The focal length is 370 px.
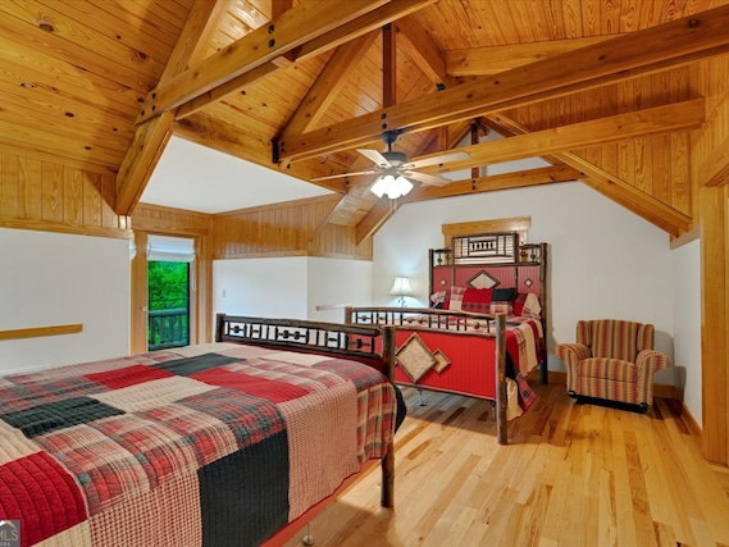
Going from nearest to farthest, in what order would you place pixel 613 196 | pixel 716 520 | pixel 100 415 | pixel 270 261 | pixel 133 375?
pixel 100 415, pixel 133 375, pixel 716 520, pixel 613 196, pixel 270 261

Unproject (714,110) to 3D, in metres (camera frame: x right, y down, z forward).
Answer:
(2.41, -1.13, 2.67)

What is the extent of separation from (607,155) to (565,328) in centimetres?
223

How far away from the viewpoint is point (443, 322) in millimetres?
4259

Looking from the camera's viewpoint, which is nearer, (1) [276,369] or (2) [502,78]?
(1) [276,369]

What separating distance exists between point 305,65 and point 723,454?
4479 mm

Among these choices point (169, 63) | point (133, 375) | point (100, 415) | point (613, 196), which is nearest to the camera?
point (100, 415)

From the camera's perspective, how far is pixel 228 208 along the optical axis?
5.70 metres

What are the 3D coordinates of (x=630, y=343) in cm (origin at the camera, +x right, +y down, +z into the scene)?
(287, 76, 415)

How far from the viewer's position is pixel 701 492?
2385mm

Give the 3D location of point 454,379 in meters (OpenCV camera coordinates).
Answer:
(0.81, 0.97, 3.41)

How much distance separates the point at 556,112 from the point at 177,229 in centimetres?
525

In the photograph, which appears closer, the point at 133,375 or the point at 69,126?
the point at 133,375

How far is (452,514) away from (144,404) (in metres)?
1.78

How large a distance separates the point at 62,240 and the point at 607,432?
4.90 m

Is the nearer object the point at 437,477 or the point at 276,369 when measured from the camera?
the point at 276,369

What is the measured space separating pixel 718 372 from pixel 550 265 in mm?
2306

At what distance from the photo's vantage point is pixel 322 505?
154 cm

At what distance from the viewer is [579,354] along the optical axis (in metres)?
4.05

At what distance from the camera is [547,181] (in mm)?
4856

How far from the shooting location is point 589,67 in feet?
7.58

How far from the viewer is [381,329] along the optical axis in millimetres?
2239

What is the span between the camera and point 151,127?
2870mm
